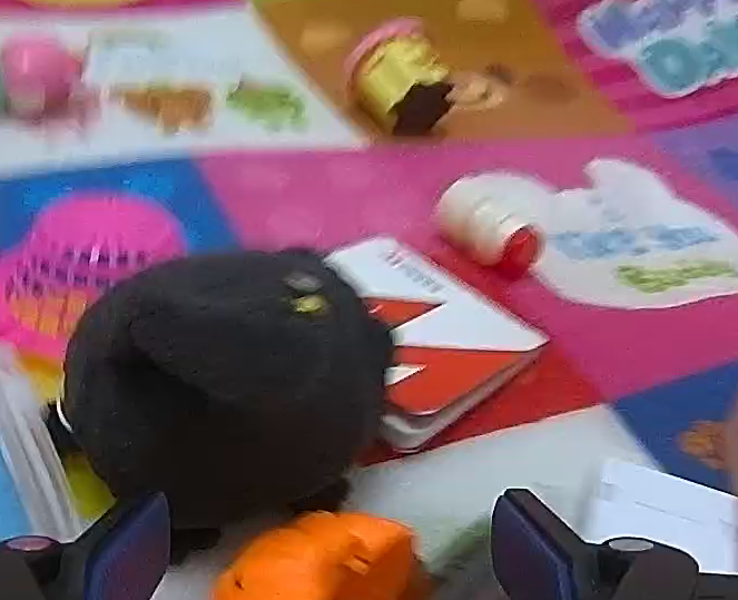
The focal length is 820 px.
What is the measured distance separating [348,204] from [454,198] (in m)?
0.049

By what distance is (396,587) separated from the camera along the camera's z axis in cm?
17.8

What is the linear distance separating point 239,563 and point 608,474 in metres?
0.117

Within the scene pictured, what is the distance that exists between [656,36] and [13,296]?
485 mm

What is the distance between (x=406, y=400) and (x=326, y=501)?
0.043 metres

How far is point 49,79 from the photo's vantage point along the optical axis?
1.270 ft

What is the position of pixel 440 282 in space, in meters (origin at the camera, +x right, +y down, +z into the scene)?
(0.027, -0.007, 0.314)

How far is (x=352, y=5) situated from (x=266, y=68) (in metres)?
0.114

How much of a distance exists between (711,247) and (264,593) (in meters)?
0.322

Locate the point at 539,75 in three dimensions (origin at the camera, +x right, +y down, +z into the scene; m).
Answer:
(0.116, -0.152, 0.540)

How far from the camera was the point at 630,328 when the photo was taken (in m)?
0.325

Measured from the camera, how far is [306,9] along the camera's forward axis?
0.557 metres

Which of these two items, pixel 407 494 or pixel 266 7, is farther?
pixel 266 7

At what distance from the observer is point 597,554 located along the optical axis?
0.324ft

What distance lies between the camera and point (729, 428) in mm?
274

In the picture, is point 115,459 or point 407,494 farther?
point 407,494

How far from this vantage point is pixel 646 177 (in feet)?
1.506

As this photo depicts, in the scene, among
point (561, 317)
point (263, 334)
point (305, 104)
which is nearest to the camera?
point (263, 334)

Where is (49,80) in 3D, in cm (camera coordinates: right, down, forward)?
(-16.1, -11.2, 38.7)

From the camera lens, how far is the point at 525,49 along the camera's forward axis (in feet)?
1.820

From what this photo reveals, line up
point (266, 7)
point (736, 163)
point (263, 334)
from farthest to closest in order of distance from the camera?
point (266, 7) > point (736, 163) > point (263, 334)

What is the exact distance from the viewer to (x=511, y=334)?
0.295 metres

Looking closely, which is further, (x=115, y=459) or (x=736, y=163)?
(x=736, y=163)
